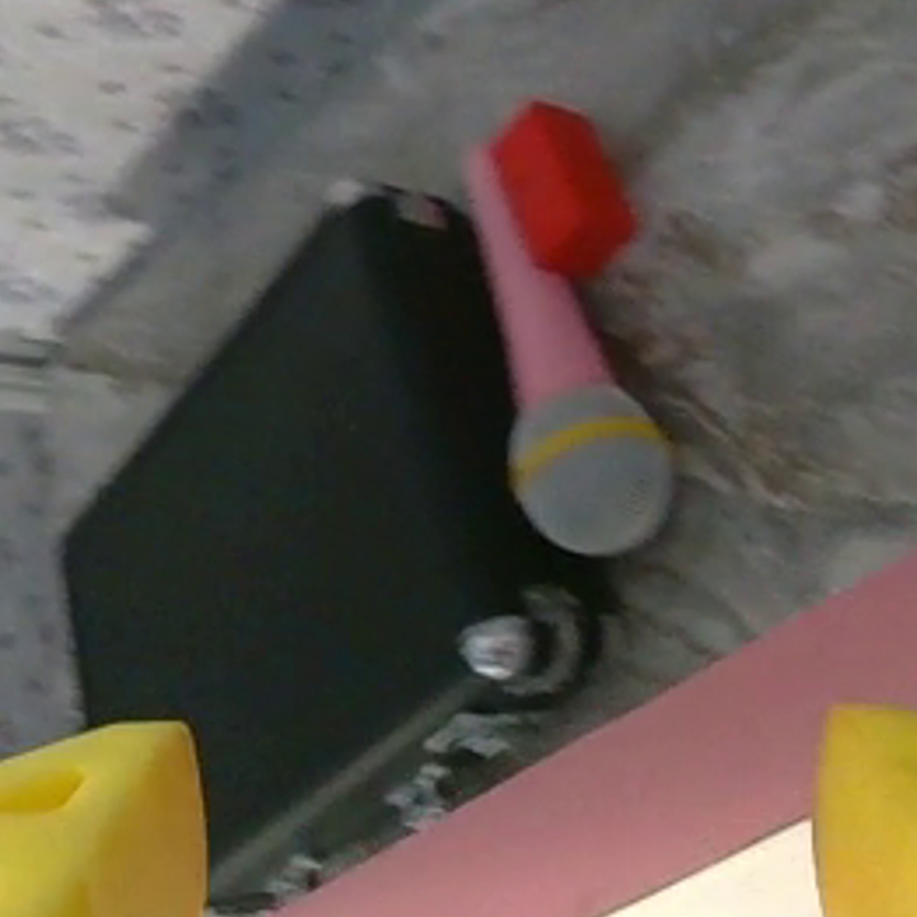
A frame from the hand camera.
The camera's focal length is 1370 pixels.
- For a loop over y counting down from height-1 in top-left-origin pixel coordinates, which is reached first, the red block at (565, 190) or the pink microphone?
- the pink microphone
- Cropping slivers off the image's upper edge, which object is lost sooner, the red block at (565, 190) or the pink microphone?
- the red block
